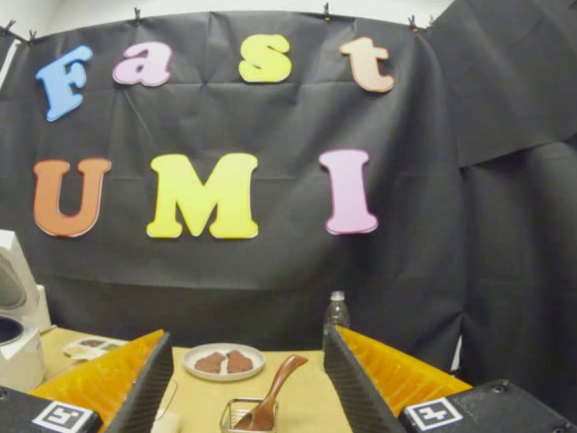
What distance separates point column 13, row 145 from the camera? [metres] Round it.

0.86 metres

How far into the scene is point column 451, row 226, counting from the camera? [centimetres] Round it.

99 centimetres

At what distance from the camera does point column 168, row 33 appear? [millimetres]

1034 millimetres

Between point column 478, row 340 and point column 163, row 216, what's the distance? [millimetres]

1148 millimetres

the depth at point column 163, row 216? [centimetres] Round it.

96 centimetres

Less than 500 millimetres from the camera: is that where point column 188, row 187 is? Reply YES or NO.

NO

